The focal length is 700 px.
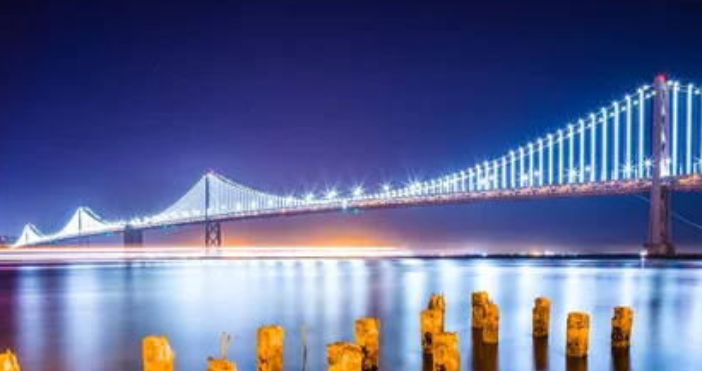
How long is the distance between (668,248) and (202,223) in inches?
1568

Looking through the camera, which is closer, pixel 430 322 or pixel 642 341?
pixel 430 322

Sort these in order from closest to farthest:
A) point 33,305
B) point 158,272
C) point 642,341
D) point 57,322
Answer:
point 642,341 → point 57,322 → point 33,305 → point 158,272

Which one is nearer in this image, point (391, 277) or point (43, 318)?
point (43, 318)

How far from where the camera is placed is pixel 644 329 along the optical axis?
40.7 feet

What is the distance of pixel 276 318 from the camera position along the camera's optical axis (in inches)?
550

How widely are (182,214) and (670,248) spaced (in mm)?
48741

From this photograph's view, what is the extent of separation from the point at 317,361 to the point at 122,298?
12345 millimetres

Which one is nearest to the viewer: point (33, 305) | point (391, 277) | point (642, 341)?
point (642, 341)

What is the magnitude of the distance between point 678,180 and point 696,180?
149 cm

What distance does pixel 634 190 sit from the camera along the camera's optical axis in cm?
5002

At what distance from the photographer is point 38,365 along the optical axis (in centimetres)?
901

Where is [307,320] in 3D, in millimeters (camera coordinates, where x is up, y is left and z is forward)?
(-2659, 861, 13617)

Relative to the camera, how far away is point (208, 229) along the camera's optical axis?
67.9m

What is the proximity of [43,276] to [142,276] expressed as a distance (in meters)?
4.91

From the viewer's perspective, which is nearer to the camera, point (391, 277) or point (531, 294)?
point (531, 294)

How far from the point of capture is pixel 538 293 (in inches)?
819

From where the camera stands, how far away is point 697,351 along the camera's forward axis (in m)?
10.2

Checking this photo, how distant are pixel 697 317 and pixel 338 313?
736 centimetres

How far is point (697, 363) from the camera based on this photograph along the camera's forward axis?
30.3ft

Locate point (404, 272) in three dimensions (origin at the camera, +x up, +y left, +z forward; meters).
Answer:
(-4.49, -2.75, 35.87)

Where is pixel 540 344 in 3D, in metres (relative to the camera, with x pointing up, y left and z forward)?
(-2.31, -2.73, 10.18)

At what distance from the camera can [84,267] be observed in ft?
146
